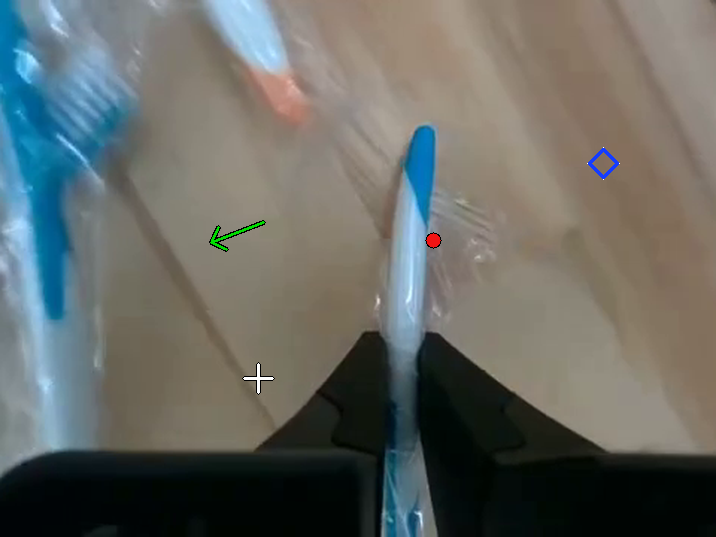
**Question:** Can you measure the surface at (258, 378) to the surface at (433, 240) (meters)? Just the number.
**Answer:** 0.053

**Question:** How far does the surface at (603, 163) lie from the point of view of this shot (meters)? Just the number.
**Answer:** 0.120

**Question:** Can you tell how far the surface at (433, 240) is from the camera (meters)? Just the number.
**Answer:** 0.117

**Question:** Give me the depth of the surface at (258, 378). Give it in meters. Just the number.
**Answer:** 0.114

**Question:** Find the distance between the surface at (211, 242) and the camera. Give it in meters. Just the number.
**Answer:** 0.112

